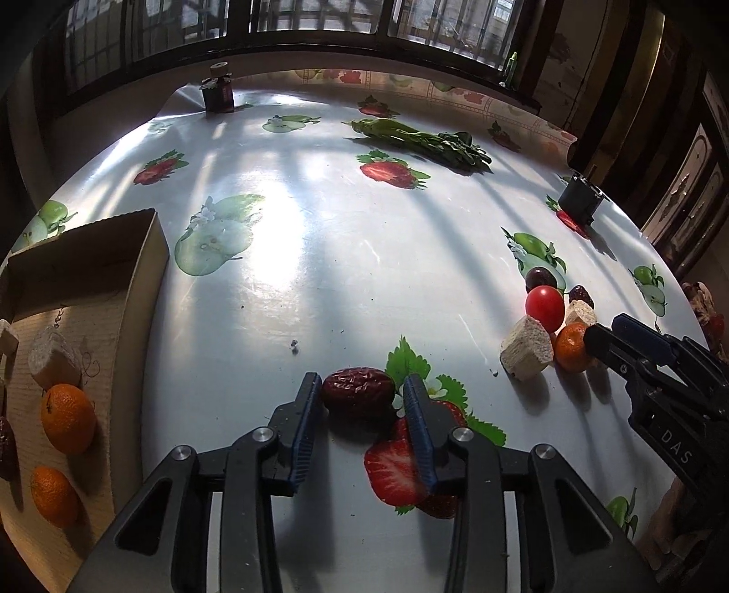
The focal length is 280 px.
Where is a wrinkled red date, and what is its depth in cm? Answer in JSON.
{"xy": [360, 392], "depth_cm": 11.1}
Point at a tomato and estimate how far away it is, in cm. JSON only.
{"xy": [545, 301], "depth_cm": 15.2}
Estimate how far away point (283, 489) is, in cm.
6.4
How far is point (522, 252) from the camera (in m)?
0.218
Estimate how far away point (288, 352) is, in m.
0.133
